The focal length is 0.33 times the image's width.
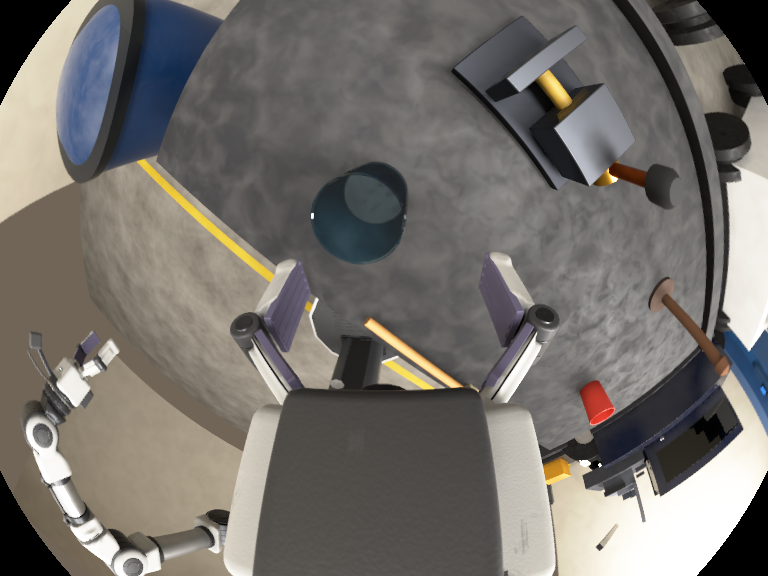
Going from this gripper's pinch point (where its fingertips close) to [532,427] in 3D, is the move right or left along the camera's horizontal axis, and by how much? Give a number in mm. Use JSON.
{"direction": "right", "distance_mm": 30}

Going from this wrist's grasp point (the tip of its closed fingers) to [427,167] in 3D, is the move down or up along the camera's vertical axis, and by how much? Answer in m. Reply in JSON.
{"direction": "up", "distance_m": 0.126}

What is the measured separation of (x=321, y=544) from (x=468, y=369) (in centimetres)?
45.3

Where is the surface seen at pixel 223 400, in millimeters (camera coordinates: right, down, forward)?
(-2057, 1442, 2617)

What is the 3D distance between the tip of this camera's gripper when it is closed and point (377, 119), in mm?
203

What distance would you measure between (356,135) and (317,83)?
8.1 centimetres

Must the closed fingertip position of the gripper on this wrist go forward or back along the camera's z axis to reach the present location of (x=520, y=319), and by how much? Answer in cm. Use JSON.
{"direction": "back", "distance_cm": 4.2}

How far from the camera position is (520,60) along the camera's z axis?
0.538 feet

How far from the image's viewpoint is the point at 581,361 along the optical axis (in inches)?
15.70

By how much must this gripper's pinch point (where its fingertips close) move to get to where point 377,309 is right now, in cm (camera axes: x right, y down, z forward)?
(-1.4, 4.0, 23.7)

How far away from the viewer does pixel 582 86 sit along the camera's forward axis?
0.527ft

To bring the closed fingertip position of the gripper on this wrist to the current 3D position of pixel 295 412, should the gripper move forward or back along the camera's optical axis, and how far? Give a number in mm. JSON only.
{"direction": "back", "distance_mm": 103}

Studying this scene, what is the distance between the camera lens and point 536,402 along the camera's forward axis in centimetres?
47.7

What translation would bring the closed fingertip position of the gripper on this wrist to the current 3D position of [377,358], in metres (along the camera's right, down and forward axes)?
(-0.036, 0.351, 1.076)

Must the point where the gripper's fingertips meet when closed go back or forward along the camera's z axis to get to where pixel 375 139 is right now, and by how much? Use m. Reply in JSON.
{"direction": "forward", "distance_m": 0.114}

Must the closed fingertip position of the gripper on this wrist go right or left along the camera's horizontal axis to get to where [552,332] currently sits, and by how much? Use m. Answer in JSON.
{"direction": "right", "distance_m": 0.060}

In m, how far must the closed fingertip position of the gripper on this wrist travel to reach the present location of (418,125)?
0.198

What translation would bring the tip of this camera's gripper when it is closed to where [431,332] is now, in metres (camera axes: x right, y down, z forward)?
(0.068, 0.077, 0.251)

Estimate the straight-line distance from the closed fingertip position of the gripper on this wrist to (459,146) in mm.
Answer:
199

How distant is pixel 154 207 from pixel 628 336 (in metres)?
2.493
